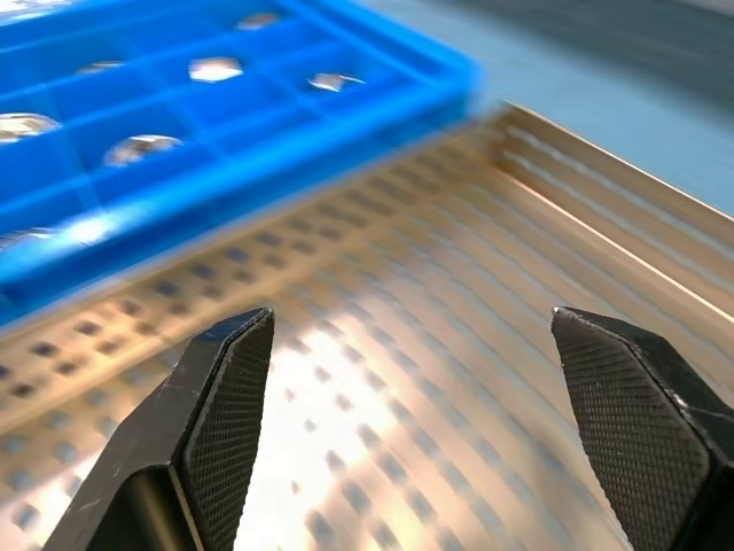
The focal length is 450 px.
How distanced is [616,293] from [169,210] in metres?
0.19

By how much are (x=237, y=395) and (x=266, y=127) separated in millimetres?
185

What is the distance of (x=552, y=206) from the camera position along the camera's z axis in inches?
9.53

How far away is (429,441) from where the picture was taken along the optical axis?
16.4 centimetres

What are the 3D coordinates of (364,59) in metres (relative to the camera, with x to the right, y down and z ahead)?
(0.004, -0.128, 0.265)

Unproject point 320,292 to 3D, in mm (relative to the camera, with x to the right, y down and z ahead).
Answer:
(-17, 7, 209)

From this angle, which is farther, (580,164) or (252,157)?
(580,164)

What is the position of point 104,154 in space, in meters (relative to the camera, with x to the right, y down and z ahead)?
(-0.134, -0.065, 0.239)

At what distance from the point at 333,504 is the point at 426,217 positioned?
146 mm

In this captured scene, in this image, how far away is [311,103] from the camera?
243 mm

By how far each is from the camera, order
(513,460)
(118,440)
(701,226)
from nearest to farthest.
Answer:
(118,440)
(513,460)
(701,226)

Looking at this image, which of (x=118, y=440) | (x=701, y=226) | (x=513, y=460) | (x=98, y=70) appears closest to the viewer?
(x=118, y=440)

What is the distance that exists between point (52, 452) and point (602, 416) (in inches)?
6.99

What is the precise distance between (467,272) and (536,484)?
97 mm

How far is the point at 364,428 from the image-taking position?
16.8cm

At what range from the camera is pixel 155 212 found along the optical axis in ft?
0.52

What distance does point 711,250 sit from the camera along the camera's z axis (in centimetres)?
18.8

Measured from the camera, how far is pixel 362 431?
0.17 m

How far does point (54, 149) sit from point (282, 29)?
168 millimetres

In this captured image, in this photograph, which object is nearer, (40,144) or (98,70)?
(40,144)

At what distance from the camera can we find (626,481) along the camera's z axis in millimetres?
74

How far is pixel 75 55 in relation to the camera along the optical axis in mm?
290
